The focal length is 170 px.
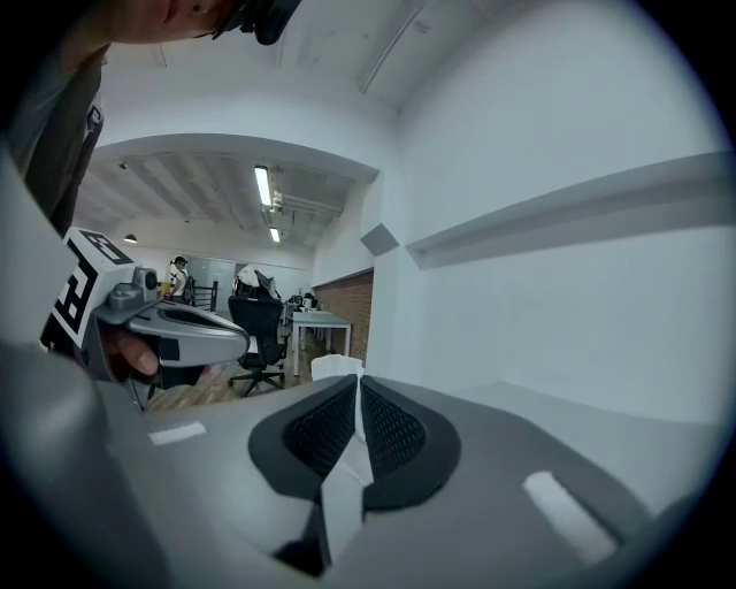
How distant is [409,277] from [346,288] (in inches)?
72.85

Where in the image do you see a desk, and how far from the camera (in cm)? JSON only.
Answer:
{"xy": [315, 322], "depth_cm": 238.3}

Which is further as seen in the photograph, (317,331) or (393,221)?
(317,331)

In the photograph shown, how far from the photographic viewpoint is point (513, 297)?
658 millimetres

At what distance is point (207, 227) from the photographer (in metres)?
4.692

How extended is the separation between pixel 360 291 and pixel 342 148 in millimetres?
1718

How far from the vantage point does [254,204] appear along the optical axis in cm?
416.1

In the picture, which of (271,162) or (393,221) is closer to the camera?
(393,221)

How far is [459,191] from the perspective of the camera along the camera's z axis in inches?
31.03

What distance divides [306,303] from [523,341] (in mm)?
4094

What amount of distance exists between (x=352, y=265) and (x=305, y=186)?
216.0 cm

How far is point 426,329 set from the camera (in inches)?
45.94

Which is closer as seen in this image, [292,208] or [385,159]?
[385,159]

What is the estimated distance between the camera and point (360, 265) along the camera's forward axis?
2153 millimetres

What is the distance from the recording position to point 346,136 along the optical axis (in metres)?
1.169

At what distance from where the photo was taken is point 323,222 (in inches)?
186.38

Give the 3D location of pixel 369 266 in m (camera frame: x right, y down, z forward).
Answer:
(0.058, -0.270, 1.882)

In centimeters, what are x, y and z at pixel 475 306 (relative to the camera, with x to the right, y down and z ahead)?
(59.8, 8.3, 84.3)

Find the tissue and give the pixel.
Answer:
(337, 368)
